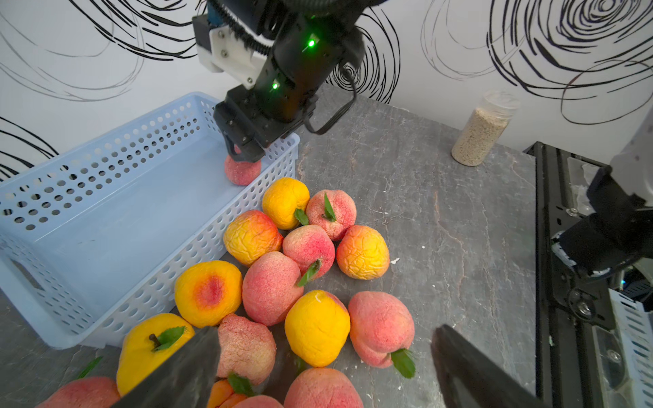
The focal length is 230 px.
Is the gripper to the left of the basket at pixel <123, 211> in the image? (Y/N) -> N
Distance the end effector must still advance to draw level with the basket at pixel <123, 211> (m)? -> To be level with the basket at pixel <123, 211>, the gripper must still advance 0.257 metres.
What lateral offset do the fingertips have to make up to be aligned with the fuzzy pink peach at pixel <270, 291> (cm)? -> To line the gripper up with the fuzzy pink peach at pixel <270, 291>, it needs to move 5.5 centimetres to the left.
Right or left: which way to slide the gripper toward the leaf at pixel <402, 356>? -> The side of the gripper that the leaf at pixel <402, 356> is on is the right.
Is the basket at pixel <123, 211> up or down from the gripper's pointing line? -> In the gripper's frame, pointing straight at the basket at pixel <123, 211> requires the gripper to move down.
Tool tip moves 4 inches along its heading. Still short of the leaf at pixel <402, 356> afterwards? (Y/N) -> N
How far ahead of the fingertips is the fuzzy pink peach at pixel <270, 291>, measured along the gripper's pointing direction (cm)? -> Along the gripper's pointing direction, the fuzzy pink peach at pixel <270, 291> lies ahead of the fingertips by 11.2 centimetres.
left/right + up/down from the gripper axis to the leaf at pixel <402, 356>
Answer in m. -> In the end effector's frame, pointing the fingers straight at the leaf at pixel <402, 356> calls for a shift of 0.070 metres to the right and 0.116 metres down.
